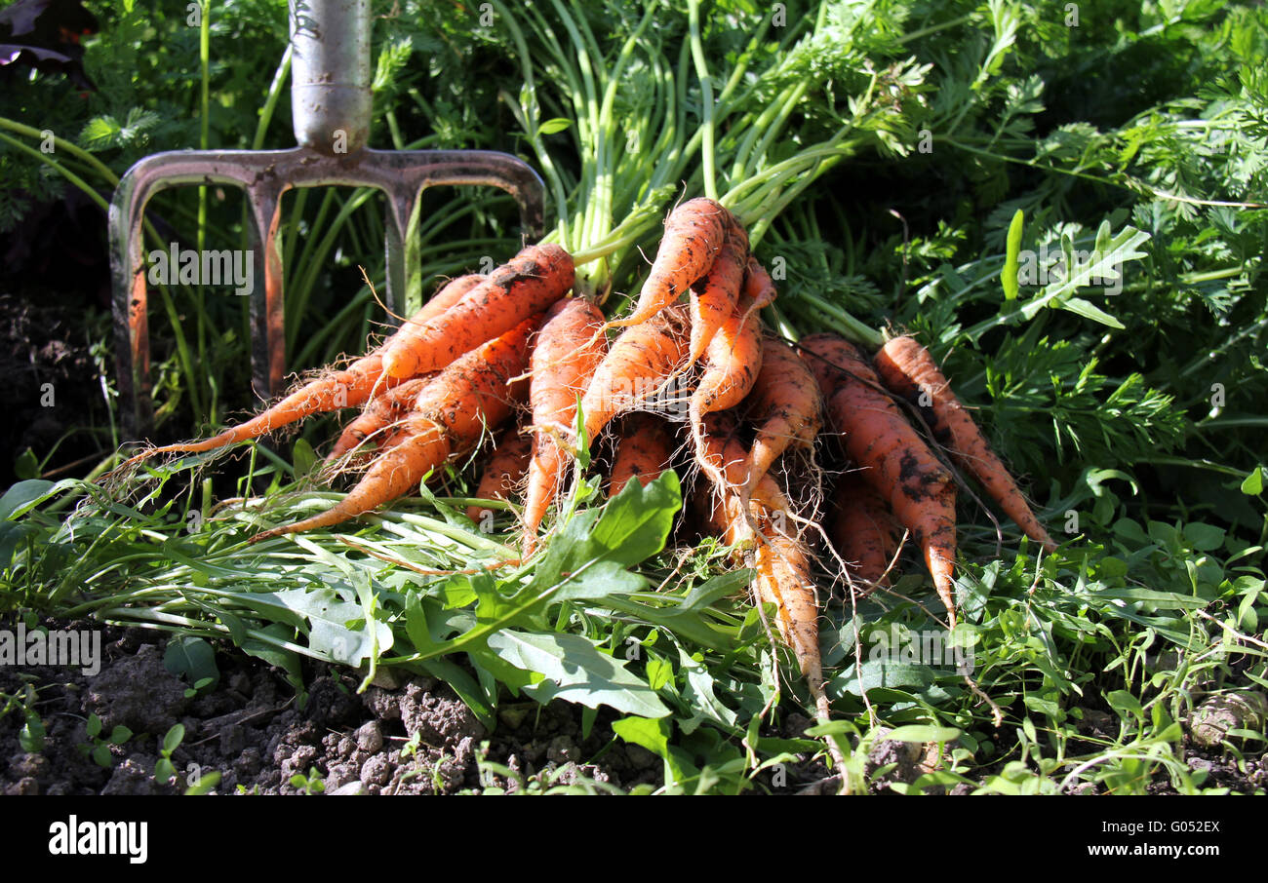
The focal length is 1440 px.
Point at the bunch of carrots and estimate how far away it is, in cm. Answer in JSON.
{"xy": [624, 381], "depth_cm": 55.0}
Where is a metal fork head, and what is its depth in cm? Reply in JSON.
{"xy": [264, 235], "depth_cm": 64.2}
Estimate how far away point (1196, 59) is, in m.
0.751
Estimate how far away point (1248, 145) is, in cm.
64.1
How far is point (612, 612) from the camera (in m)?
0.484
